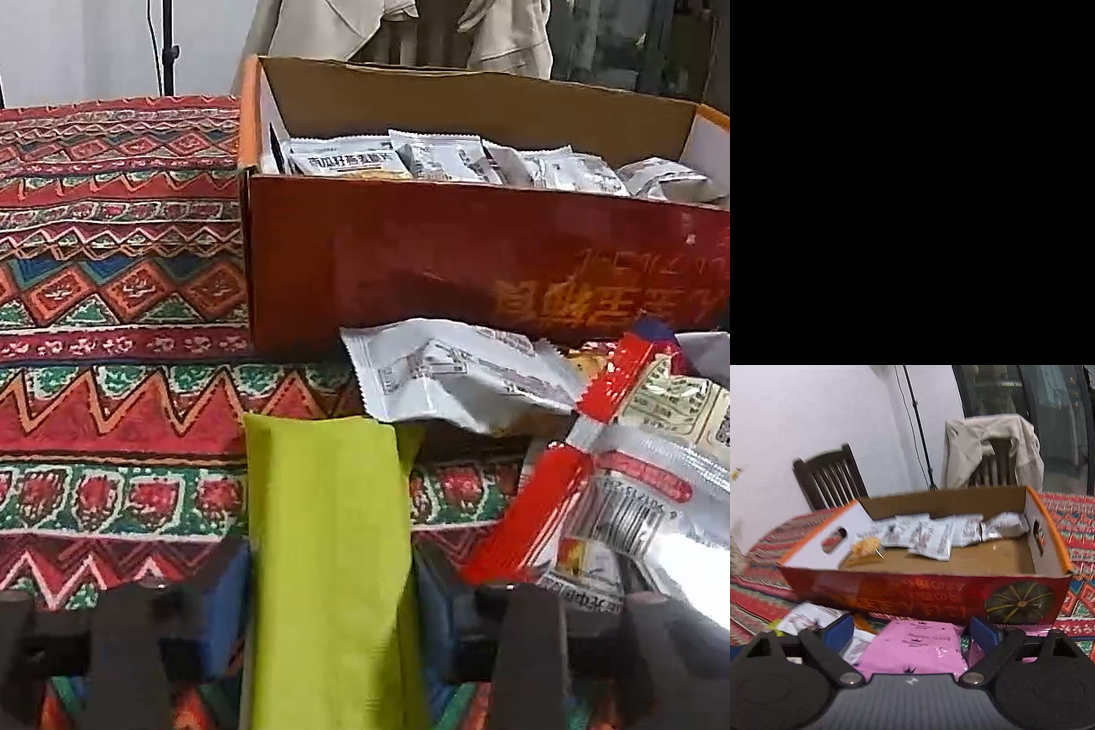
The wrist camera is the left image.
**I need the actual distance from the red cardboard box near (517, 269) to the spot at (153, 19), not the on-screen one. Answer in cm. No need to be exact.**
168 cm

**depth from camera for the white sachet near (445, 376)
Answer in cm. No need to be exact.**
21 cm

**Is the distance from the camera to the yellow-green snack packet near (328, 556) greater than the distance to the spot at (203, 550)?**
no

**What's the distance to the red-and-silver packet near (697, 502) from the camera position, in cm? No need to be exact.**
15 cm

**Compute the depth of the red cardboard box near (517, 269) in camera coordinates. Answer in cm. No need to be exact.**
23 cm

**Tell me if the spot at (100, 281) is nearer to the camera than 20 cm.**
no

